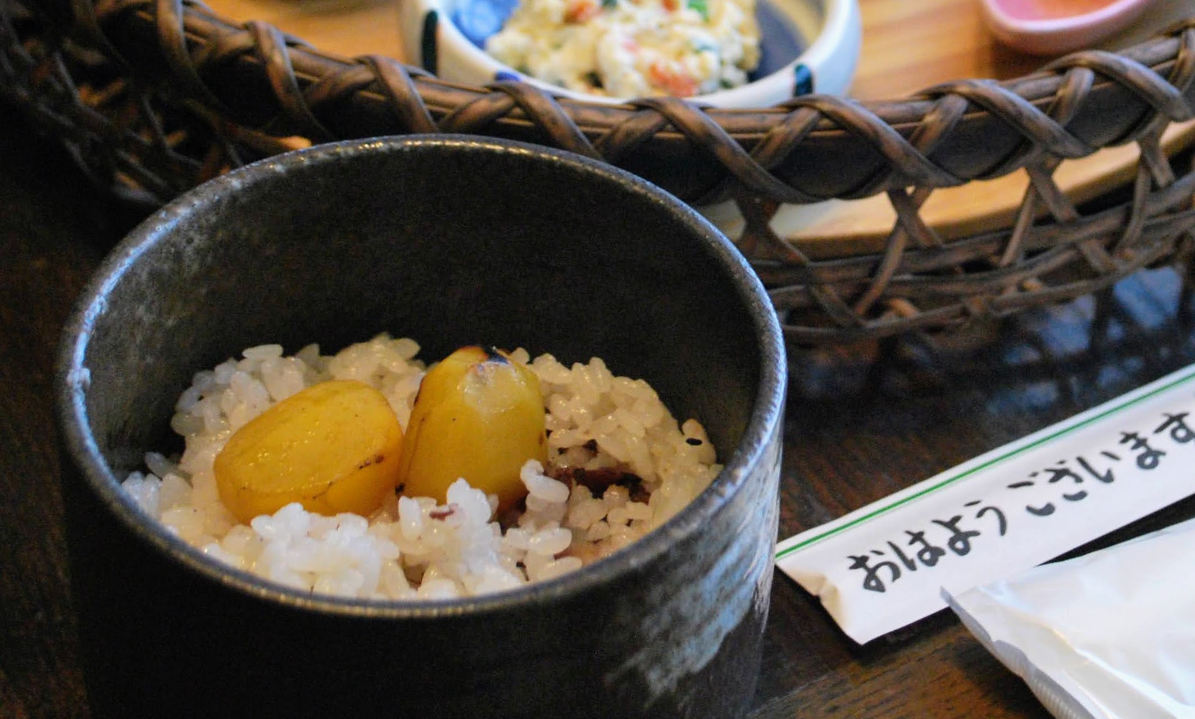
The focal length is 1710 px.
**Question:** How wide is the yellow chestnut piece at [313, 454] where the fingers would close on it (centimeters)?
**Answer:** about 1.9cm

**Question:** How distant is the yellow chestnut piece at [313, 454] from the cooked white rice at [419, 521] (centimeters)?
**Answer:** about 2.1cm

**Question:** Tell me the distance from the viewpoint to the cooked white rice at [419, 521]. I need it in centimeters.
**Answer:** about 24.6cm

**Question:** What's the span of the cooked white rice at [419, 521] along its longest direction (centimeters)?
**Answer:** about 9.1cm

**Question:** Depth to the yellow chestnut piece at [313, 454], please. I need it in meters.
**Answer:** about 0.254m

